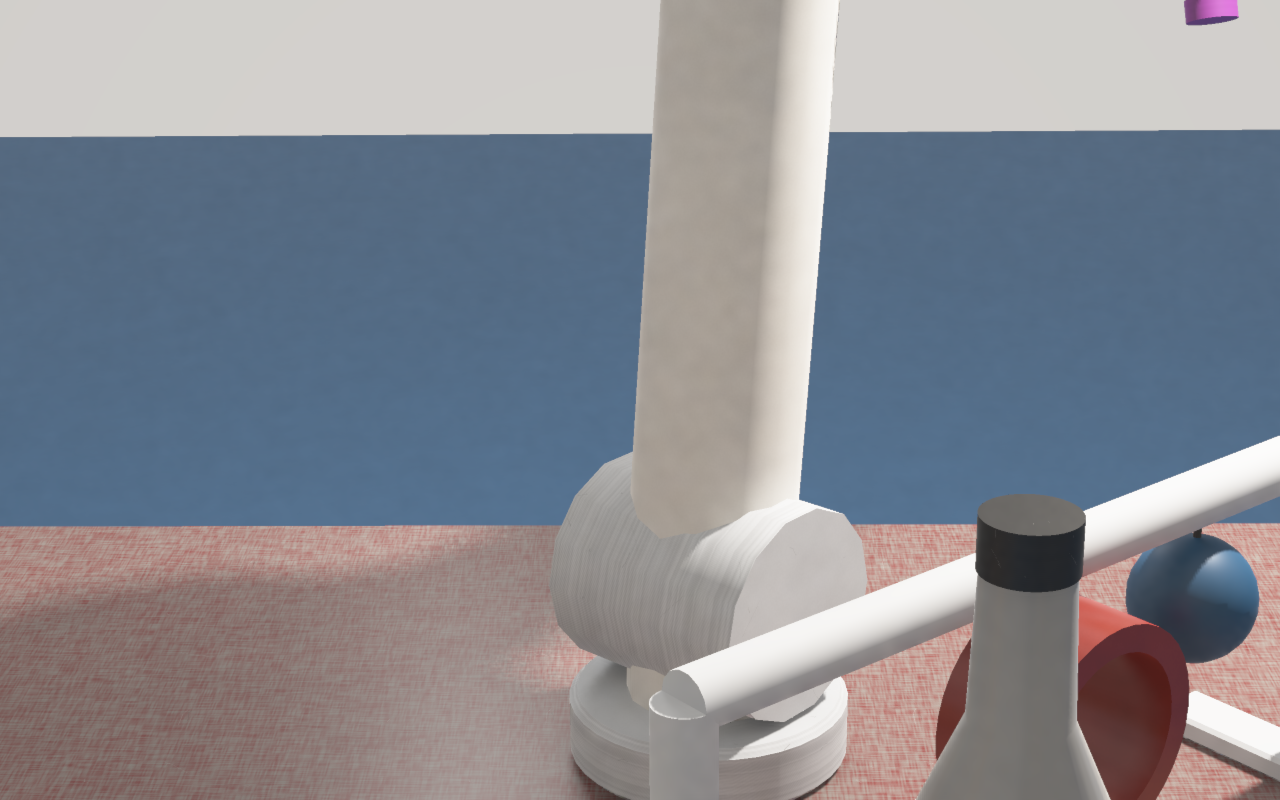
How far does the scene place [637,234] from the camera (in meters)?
4.391

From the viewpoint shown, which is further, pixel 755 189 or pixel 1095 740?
pixel 755 189

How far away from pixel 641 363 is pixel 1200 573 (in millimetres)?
273

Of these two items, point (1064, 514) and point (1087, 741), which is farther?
point (1087, 741)

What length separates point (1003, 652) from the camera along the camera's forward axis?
2.059 feet

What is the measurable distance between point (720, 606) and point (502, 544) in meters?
0.361

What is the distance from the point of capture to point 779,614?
1039 millimetres

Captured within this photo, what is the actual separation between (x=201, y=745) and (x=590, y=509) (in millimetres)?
236

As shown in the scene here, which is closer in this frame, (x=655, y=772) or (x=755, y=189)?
(x=655, y=772)

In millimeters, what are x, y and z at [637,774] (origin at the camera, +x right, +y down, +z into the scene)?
(-1, 176, 1057)

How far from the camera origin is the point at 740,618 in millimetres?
1016

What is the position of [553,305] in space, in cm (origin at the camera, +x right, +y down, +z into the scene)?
(-15.3, -16.7, 396.7)

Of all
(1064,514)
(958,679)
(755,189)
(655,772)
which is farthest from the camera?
(755,189)

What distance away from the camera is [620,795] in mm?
1067

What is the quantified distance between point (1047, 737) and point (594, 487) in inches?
18.73

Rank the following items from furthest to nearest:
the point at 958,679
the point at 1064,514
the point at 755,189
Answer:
the point at 755,189
the point at 958,679
the point at 1064,514

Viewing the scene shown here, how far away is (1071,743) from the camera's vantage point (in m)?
0.639

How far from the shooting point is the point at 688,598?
3.376 feet

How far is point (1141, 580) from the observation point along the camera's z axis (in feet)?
3.170

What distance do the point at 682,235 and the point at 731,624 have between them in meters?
0.177

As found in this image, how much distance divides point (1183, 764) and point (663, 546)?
28.3 cm

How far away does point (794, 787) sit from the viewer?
3.486ft

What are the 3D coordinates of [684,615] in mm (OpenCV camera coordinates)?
(20, 99, 1031)
